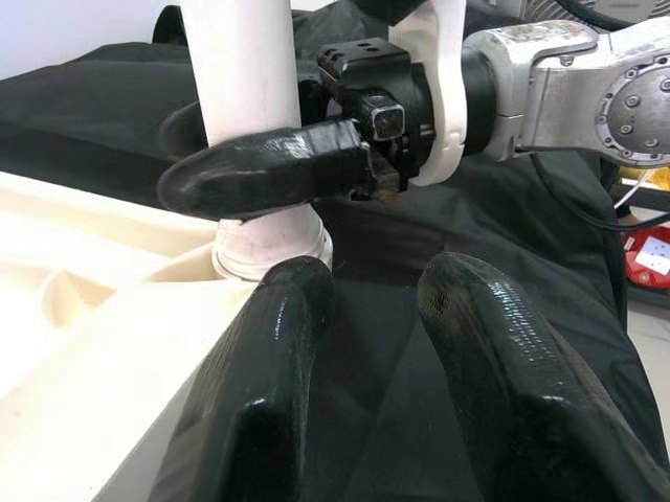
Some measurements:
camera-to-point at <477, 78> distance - 16.7 centimetres
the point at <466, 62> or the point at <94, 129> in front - The point at <466, 62>
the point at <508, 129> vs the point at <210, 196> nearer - The point at <210, 196>
